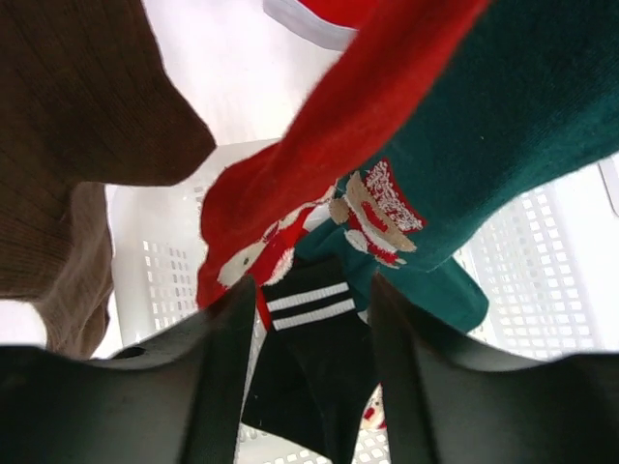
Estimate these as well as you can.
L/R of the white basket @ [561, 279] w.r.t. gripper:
right
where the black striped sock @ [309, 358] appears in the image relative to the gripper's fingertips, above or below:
below
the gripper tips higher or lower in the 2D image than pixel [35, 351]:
higher
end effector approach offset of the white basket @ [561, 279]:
9.2 cm
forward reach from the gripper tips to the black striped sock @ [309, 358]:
2.8 cm
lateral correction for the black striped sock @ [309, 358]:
0.2 cm to the left
